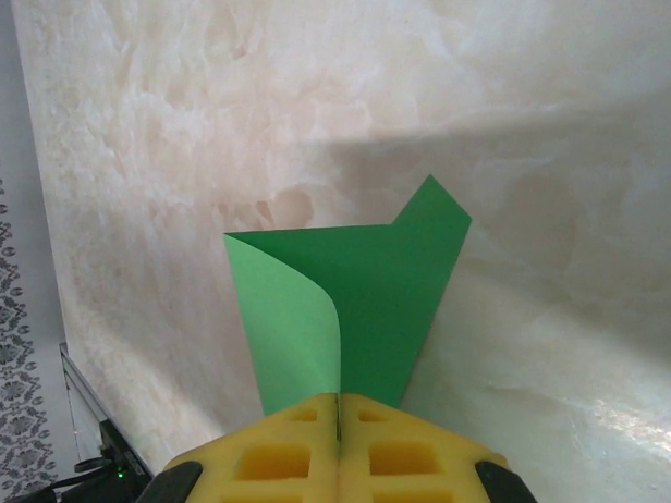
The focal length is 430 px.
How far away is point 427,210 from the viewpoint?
5.14 inches

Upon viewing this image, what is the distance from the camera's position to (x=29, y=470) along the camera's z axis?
2.159 feet

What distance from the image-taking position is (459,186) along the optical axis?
125 millimetres

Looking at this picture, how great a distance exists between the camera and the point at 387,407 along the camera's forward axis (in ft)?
0.268

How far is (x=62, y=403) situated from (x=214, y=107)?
2.196ft

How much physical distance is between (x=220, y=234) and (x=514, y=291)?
0.159m

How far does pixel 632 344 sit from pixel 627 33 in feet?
0.227

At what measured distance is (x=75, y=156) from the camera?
1.338 feet

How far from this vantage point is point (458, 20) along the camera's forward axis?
116mm

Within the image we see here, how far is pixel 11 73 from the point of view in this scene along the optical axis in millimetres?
549

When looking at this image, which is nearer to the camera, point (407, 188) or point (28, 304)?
point (407, 188)

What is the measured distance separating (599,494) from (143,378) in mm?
360

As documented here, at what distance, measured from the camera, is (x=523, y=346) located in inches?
4.68

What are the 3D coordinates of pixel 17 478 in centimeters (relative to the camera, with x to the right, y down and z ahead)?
(-48.9, 35.0, 64.8)

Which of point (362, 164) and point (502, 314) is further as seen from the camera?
point (362, 164)

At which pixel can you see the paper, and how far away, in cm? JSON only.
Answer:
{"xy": [393, 294], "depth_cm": 12.8}

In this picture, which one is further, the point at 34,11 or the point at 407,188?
the point at 34,11

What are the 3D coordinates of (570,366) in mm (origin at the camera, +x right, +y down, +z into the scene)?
(61, 30, 111)
